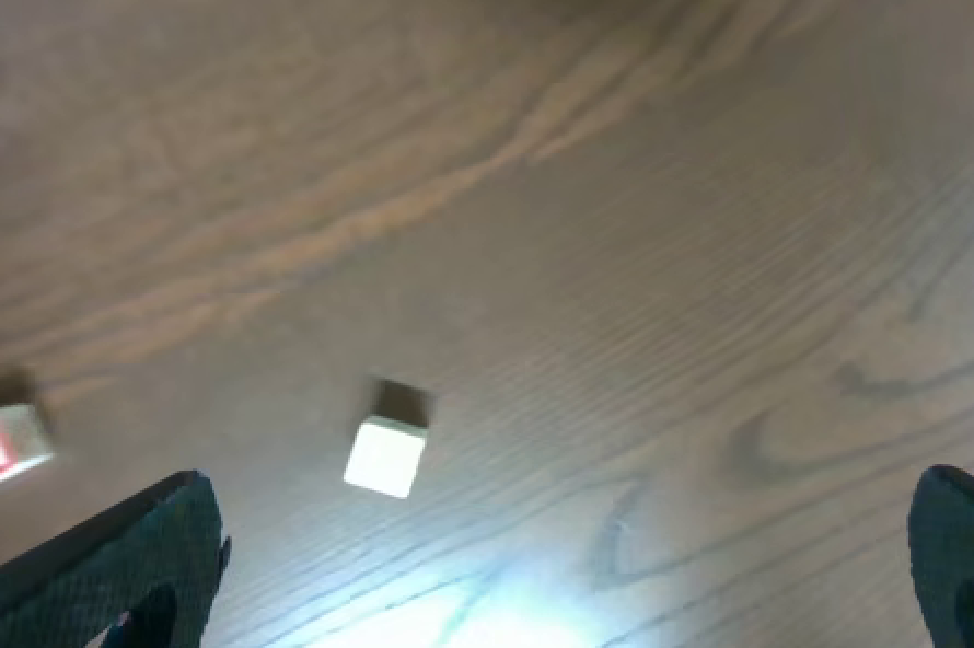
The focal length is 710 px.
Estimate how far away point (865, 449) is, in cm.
39.4
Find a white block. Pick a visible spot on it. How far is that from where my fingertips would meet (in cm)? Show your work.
Where the fingertips would meet: pixel (552, 525), depth ~ 9.5 cm
White block: pixel (381, 465), depth ~ 34.2 cm
Ahead = object depth - fingertip depth = 34.2 - 9.5 = 24.7 cm
Right of the fingertips ~ -8.3 cm
Down from the fingertips ~ 6.2 cm
Straight-line distance = sqrt(ahead**2 + right**2 + down**2) = sqrt(24.7**2 + (-8.3)**2 + 6.2**2) = 26.8 cm
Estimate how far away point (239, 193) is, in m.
0.376
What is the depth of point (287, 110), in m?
0.382
